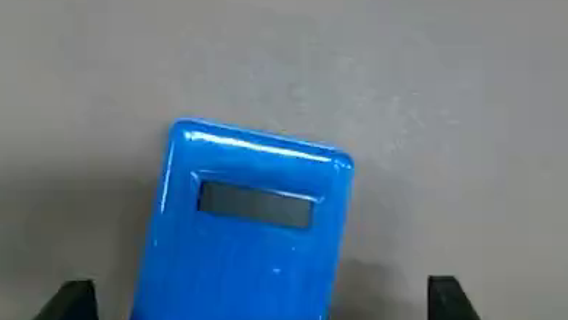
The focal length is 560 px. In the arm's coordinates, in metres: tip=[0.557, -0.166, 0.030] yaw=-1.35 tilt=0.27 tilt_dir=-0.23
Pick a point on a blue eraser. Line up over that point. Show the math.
Blue eraser: at (246, 272)
Spot straight below the gripper: (267, 282)
Gap right in the picture ≈ -0.006 m
Gap up in the picture ≈ 0.004 m
Picture right, in the arm's axes = (cos(yaw), sin(yaw)) = (cos(-1.35), sin(-1.35)) = (0.219, -0.976)
Picture up, in the arm's axes = (-sin(yaw), cos(yaw)) = (0.976, 0.219)
Move = gap right × picture right + gap up × picture up = -0.006 × (0.219, -0.976) + 0.004 × (0.976, 0.219) = (0.003, 0.007) m
Goal = tip + move = (0.557, -0.166) + (0.003, 0.007) = (0.560, -0.159) m
Distance to move = √(0.003² + 0.007²) = 0.008 m
Lined up already (within 0.02 m)? 0.008 < 0.02, so yes
